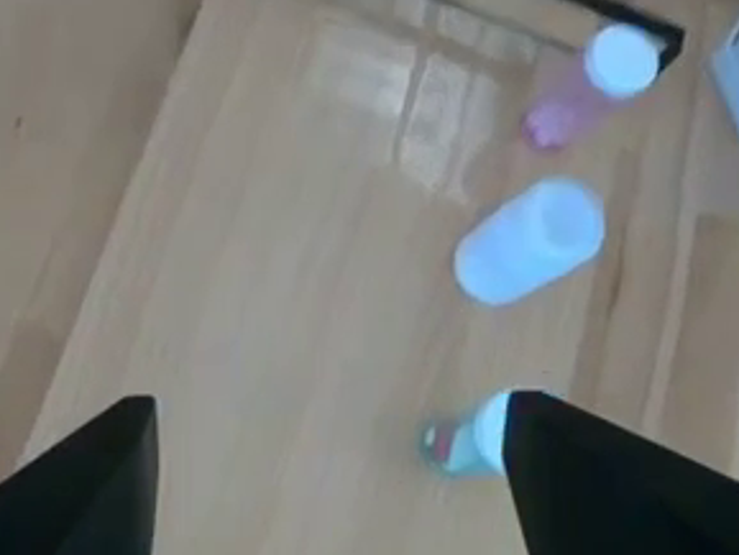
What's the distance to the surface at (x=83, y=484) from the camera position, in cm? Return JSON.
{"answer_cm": 7.6}

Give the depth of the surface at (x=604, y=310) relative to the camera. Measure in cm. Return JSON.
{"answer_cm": 53.7}

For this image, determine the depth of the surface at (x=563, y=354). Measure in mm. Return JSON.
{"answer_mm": 355}

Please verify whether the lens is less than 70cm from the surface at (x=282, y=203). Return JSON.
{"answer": true}

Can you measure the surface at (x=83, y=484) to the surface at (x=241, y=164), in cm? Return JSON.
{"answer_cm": 27.0}

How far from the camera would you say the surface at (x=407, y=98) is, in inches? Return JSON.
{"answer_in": 14.5}

